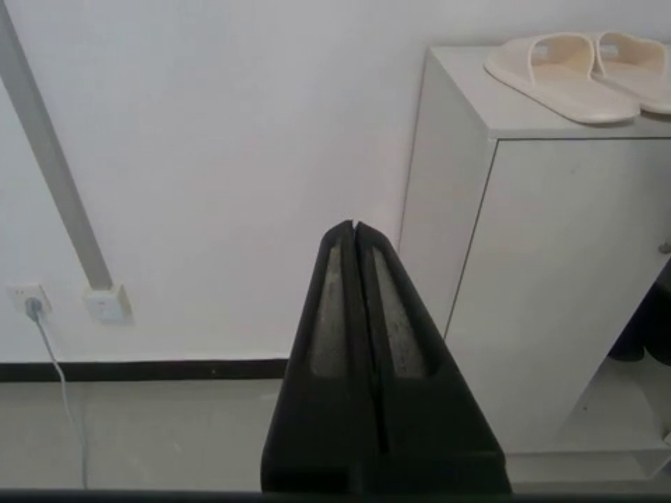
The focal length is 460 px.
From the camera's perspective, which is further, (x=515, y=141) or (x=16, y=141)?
(x=16, y=141)

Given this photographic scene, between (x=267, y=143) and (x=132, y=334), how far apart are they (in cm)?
53.3

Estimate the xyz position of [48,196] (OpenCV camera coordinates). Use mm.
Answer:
(-465, -89, 723)

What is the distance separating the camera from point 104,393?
1013 mm

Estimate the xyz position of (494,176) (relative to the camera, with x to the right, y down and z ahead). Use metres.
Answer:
(0.147, -0.069, 0.431)

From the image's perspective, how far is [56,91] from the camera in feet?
2.042

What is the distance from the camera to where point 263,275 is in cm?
86.5

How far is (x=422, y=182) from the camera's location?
0.649 metres

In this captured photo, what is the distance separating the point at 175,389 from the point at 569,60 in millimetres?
963

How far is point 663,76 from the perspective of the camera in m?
0.506

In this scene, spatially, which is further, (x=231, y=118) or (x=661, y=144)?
(x=231, y=118)

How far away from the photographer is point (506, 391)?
0.683 metres

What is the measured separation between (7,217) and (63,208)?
116 millimetres

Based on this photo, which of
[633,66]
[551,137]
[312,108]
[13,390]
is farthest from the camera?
[13,390]

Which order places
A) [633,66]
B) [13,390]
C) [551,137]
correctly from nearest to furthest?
[551,137], [633,66], [13,390]

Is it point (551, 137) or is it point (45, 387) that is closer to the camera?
point (551, 137)

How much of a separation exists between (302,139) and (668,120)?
0.446 metres

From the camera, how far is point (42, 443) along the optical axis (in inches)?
36.55

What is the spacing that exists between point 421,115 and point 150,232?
48.7 centimetres

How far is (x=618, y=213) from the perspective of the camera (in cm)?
47.5

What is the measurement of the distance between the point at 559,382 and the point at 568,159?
39.2 cm

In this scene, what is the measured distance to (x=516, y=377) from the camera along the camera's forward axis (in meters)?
0.661

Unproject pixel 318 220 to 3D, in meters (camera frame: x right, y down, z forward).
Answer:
(-0.030, -0.054, 0.791)
